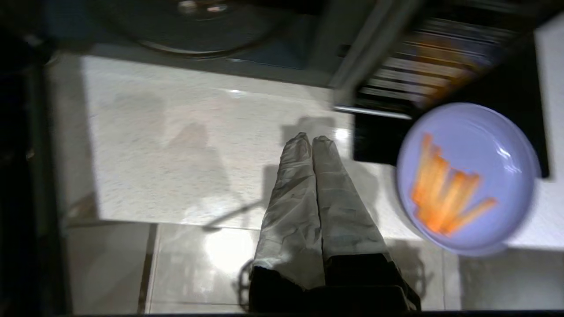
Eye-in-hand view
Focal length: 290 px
Tell me the distance between point (35, 153) and the plate at (493, 131). Tell me briefly.
Answer: I get 611 mm.
Depth reading at the plate at (493, 131)? Tell me briefly.
Answer: Approximately 408 mm.
From this vantage point, how far off is point (349, 62)? Tell me briefly.
Answer: Maybe 307 mm.
Is point (535, 220) more than 200 mm from where the picture was taken?
Answer: yes
Need to know if point (144, 103) is further from the camera than point (450, 283).
Answer: no
Give me the range from the camera to point (35, 153). Tell me briefly.
Answer: Point (35, 153) sits about 346 mm away.
